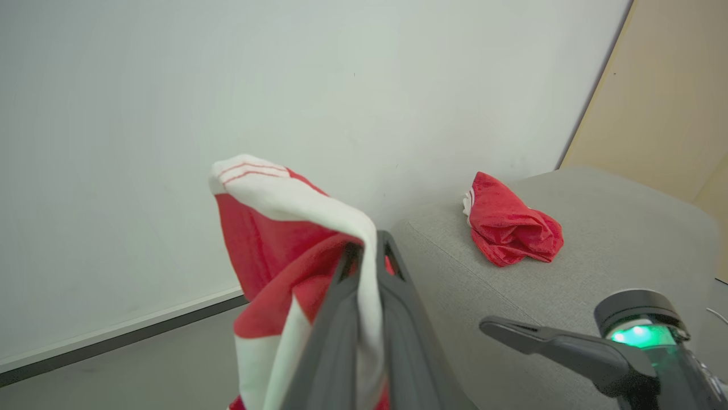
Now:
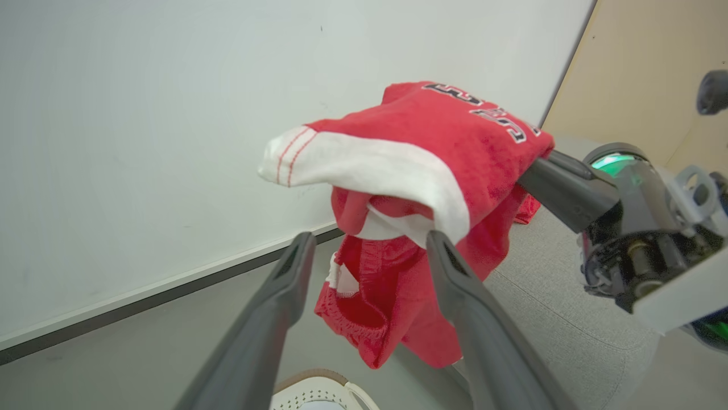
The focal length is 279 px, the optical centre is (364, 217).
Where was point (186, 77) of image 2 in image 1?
[234, 118]
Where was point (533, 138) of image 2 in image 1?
moved
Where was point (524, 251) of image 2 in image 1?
[547, 290]
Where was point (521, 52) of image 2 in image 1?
[542, 89]
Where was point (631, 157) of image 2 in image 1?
moved
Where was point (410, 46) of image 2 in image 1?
[435, 88]
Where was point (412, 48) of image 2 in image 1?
[437, 89]
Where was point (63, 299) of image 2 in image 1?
[106, 314]
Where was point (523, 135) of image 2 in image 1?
moved
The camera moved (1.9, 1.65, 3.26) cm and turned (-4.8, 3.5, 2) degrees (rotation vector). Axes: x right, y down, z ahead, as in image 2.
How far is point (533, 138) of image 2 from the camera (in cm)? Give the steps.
Same point in image 1: it moved, so can't triangulate
Depth by eye: about 13.3 cm
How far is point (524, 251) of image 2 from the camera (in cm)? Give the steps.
Same point in image 1: (547, 290)
Lens distortion: small
Corrected for the turn = (547, 290) rotated by (4.8, -3.5, -2) degrees = (523, 258)
Shift in y = 258 - 251 = 7 px, too small to triangulate
Depth by eye: about 45.9 cm
